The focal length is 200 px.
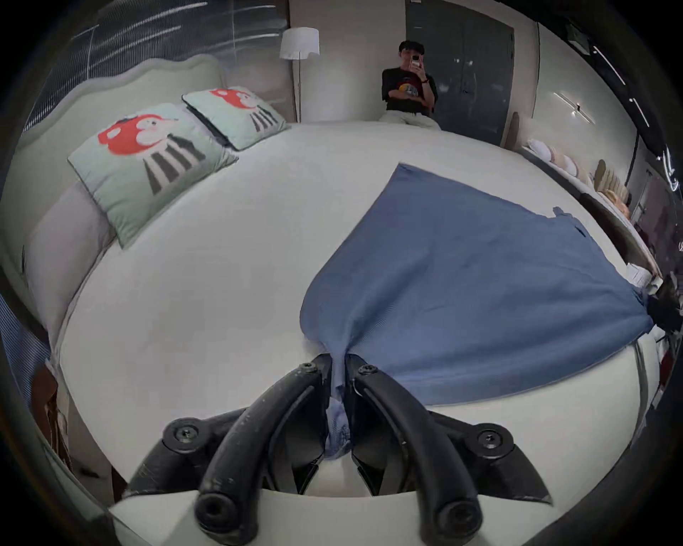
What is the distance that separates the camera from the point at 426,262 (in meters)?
0.20

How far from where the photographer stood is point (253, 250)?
0.746 feet

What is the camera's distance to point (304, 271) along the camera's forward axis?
20.4 centimetres

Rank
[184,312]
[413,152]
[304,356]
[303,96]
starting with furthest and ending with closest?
[303,96]
[413,152]
[184,312]
[304,356]

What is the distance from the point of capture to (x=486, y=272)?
18.5 centimetres

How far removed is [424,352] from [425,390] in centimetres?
3.0

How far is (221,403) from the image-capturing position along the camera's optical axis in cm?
11.9

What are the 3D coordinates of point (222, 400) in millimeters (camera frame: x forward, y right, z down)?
(121, -95, 101)

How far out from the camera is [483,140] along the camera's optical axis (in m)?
1.91

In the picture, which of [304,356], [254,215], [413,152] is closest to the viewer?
[304,356]

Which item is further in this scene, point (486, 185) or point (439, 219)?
point (486, 185)

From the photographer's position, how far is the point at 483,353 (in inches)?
5.20

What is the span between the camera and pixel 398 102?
1.13 m

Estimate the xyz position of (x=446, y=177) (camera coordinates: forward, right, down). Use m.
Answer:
(0.349, 0.212, -0.193)

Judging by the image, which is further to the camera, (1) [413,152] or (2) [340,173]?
(1) [413,152]

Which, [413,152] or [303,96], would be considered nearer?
[413,152]

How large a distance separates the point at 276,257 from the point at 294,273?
34mm

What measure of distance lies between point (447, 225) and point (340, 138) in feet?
1.80

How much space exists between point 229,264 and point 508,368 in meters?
0.30

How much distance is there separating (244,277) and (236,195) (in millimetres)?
222

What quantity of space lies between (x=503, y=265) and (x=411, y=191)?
18.2cm

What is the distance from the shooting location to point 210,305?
17.8 centimetres

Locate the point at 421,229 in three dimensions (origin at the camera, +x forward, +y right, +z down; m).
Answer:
(0.231, 0.096, -0.053)
